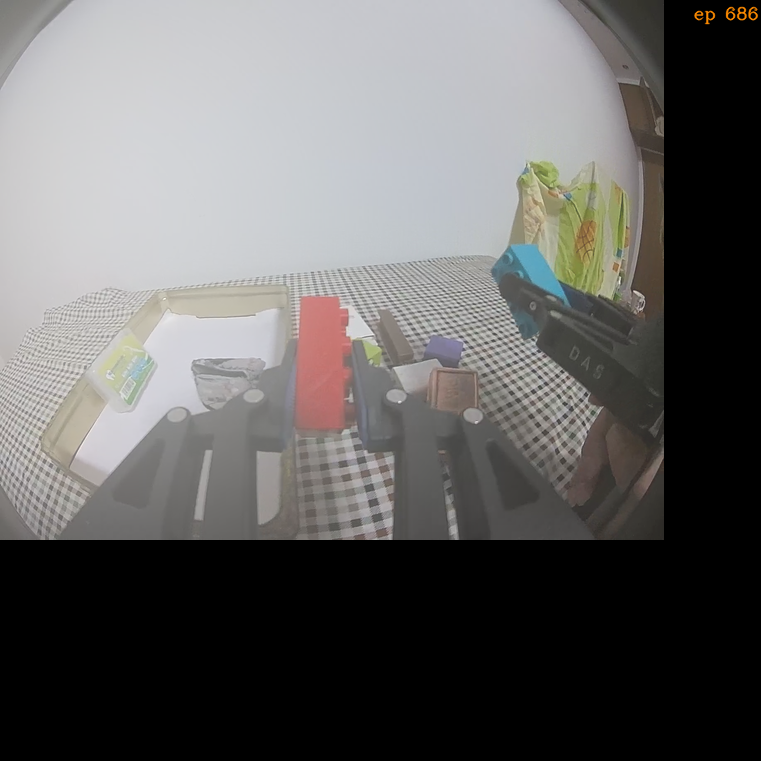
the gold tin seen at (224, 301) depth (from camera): 33 centimetres.
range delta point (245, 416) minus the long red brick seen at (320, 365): -3 centimetres.
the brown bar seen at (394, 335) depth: 26 centimetres.
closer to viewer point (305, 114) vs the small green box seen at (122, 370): The small green box seen at (122, 370).
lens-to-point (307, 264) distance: 53 centimetres.
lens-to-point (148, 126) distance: 33 centimetres.
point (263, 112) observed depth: 38 centimetres.
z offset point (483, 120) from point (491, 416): 30 centimetres.
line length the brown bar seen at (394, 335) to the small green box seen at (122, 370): 28 centimetres.
